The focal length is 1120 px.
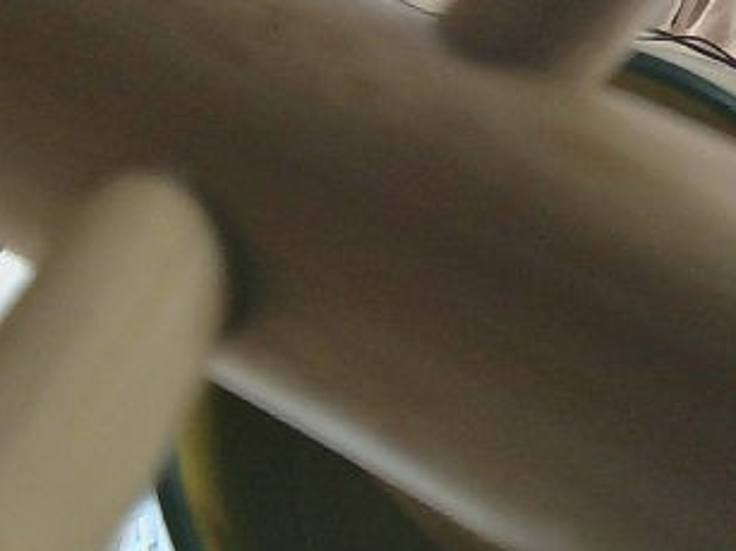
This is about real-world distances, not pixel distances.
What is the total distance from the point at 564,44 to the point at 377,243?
1.8 centimetres

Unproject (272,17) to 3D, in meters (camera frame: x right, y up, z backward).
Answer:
(-0.006, 0.017, -0.074)

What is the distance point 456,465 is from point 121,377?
0.022m

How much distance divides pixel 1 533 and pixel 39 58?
1.30 inches

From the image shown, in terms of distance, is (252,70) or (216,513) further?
(216,513)

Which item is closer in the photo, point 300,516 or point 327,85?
point 327,85

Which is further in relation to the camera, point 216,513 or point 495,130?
point 216,513

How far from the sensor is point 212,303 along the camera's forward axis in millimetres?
75

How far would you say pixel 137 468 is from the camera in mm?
69

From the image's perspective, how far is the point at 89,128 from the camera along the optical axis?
7.7 centimetres

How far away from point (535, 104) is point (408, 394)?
0.067 ft

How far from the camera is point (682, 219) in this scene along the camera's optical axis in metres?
0.068

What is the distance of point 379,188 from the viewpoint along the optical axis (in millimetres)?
70

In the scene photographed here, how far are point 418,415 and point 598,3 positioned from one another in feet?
0.095

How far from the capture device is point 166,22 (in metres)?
0.075

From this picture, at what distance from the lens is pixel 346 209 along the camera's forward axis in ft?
0.234

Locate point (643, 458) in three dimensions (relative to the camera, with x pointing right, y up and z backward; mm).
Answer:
(17, -11, -67)

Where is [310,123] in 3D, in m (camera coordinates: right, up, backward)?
(-0.004, 0.010, -0.072)

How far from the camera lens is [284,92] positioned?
7.2cm

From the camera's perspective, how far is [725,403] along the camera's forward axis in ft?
0.214
